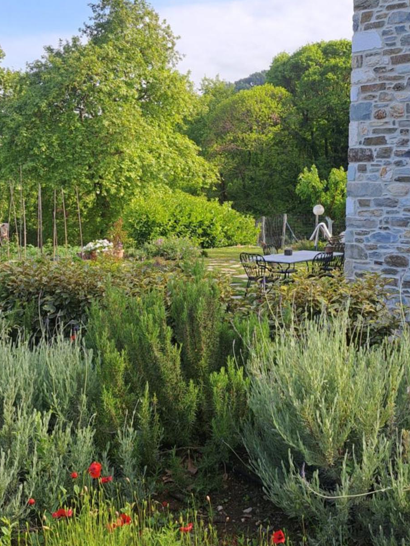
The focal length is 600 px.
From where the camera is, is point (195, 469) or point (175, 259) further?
point (175, 259)

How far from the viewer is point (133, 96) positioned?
17724 millimetres

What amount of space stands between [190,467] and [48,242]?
58.5ft

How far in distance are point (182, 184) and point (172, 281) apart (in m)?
16.5

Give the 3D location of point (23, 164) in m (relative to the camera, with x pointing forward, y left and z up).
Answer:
(17.58, 5.18, 3.14)

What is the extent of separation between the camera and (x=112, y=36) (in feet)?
62.3

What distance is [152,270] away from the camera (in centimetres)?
634

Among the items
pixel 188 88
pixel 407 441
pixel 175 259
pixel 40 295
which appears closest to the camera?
pixel 407 441

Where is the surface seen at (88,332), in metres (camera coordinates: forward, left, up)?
(3.81, 0.71, -0.36)

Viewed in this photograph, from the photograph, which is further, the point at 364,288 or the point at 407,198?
the point at 407,198

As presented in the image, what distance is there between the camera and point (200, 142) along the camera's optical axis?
3417 centimetres

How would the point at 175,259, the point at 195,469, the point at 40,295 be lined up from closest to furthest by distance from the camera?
the point at 195,469 < the point at 40,295 < the point at 175,259

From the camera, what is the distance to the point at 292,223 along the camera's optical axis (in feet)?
83.9

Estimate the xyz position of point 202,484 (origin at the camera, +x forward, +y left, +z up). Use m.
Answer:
(2.95, 0.01, -1.01)

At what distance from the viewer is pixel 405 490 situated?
7.05 ft

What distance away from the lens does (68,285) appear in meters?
5.93

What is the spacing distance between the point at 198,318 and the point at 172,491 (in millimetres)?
1006

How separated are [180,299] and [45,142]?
14.6 meters

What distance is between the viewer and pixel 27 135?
17313 mm

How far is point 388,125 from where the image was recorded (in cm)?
690

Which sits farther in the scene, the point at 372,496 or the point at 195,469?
the point at 195,469

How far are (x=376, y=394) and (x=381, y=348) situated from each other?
0.74 metres

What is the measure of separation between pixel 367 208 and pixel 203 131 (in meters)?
27.0
